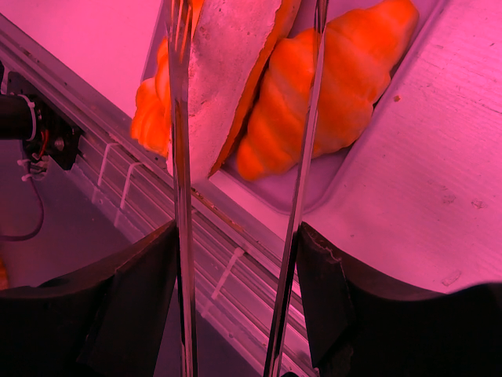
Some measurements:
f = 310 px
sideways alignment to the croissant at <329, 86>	right 2 inches
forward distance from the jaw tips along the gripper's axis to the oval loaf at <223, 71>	4 inches
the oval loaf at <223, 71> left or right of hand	left
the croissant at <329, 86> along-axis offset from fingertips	3 inches
